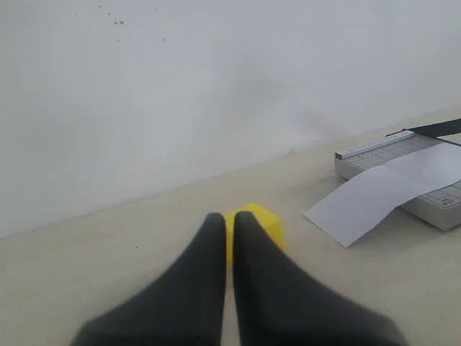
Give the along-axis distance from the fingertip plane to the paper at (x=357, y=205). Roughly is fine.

~34 centimetres

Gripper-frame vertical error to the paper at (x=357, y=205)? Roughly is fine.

Down 17 centimetres

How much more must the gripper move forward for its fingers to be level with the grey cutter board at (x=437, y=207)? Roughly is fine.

~29 centimetres

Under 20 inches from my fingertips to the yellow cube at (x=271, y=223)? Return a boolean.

True

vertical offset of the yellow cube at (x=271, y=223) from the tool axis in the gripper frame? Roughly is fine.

Down 16 centimetres

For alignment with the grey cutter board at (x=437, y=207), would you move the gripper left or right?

Right

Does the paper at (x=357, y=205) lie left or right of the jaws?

Right

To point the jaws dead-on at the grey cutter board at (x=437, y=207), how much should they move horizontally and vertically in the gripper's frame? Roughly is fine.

Right 28 centimetres, then down 15 centimetres

